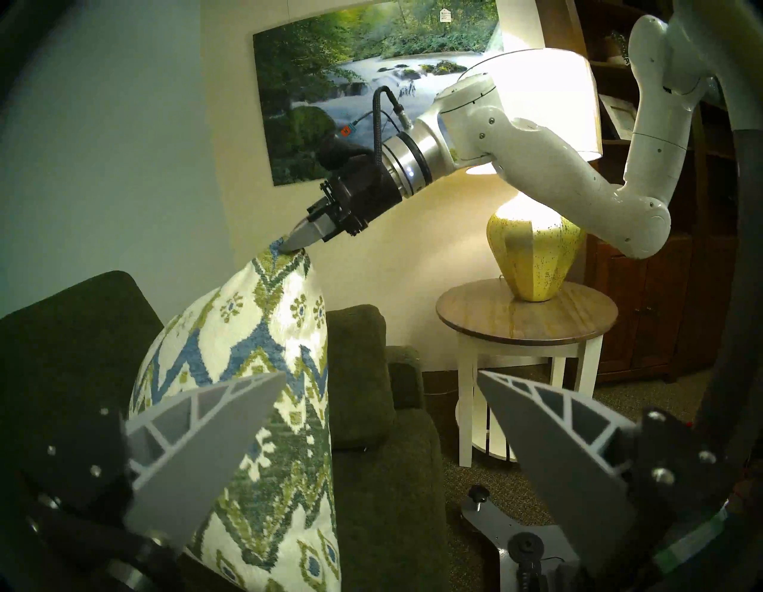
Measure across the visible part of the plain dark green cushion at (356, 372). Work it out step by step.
Real size ~ 27.7 cm
Edge pixels: (350, 307), (365, 447)
Size in the image = sqrt((365 - 350)**2 + (447 - 307)**2) = 141 px
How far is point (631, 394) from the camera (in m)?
1.22
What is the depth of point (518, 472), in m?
1.00
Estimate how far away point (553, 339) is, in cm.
72.3
